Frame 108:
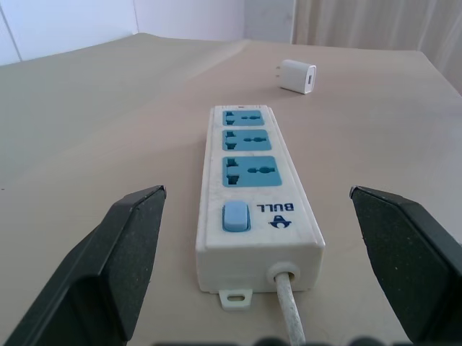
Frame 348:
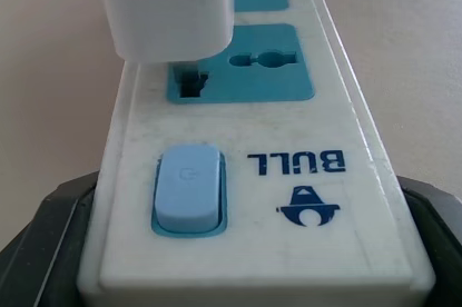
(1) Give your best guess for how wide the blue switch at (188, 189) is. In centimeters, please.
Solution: 1.1
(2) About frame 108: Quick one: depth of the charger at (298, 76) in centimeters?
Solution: 37.9
